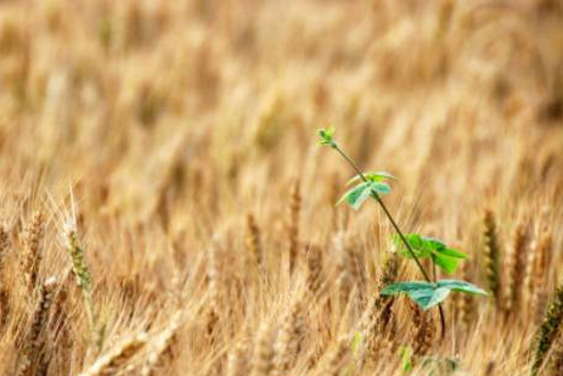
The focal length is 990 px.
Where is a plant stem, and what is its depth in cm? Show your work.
Location: (398, 231)
Edge pixels: (337, 144), (444, 336)
Size in the image = sqrt((444 - 337)^2 + (336 - 144)^2) = 220 px
True size ≈ 21.8 cm
Depth = focal length * true size / size in the image = 990 * 21.8 / 220 = 98.1 cm
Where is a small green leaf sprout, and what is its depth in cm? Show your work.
Location: (404, 241)
Edge pixels: (321, 129), (445, 326)
Size in the image = sqrt((445 - 321)^2 + (326 - 129)^2) = 233 px
True size ≈ 23.3 cm
Depth = focal length * true size / size in the image = 990 * 23.3 / 233 = 99.0 cm
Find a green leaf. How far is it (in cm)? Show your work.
Location: (431, 291)
Edge pixels: (381, 292), (483, 290)
Size in the image = sqrt((483 - 381)^2 + (292 - 290)^2) = 102 px
True size ≈ 9.9 cm
Depth = focal length * true size / size in the image = 990 * 9.9 / 102 = 96.1 cm
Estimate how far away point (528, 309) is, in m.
1.157
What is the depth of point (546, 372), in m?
0.997
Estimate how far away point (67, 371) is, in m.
0.961
